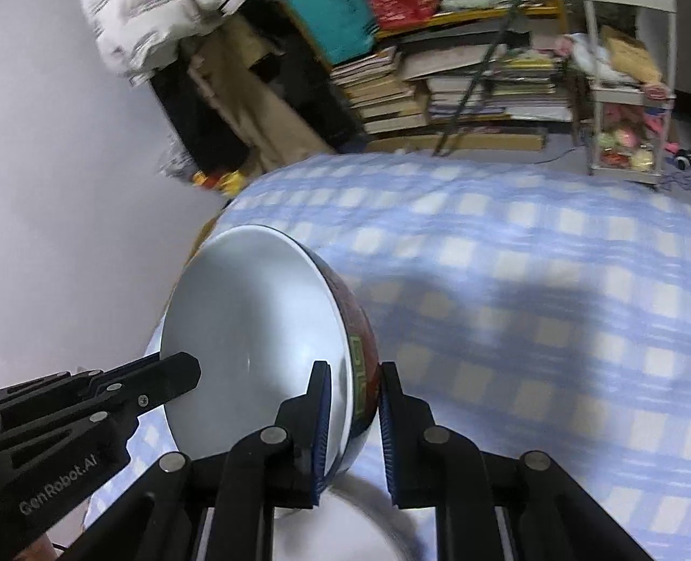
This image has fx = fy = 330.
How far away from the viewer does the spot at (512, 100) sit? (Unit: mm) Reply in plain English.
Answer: Roughly 749 millimetres.
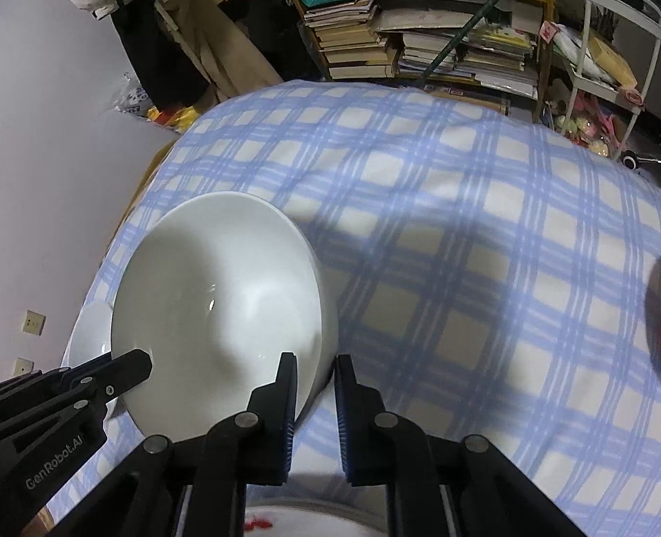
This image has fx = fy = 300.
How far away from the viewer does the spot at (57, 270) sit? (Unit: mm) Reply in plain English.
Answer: Roughly 742 millimetres.
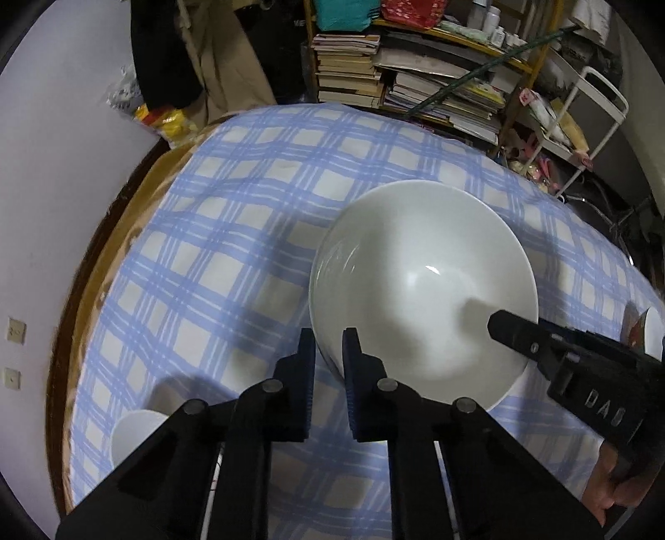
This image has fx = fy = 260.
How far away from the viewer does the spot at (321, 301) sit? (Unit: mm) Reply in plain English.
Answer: Roughly 134 millimetres.
